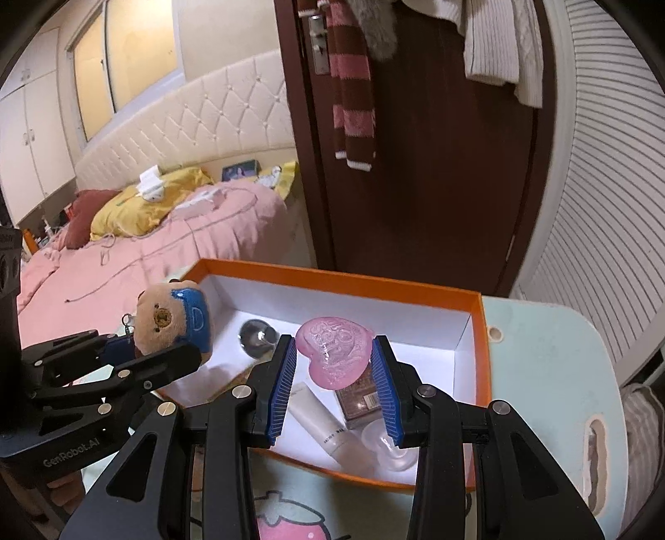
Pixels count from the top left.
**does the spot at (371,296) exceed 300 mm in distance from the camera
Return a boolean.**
false

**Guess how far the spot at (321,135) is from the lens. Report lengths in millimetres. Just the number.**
689

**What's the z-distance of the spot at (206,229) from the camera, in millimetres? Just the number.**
562

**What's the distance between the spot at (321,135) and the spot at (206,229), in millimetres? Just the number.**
433

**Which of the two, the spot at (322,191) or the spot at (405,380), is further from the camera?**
spot at (322,191)

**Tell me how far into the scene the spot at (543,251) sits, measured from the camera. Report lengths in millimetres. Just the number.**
627

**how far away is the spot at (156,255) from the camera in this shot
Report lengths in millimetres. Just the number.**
541

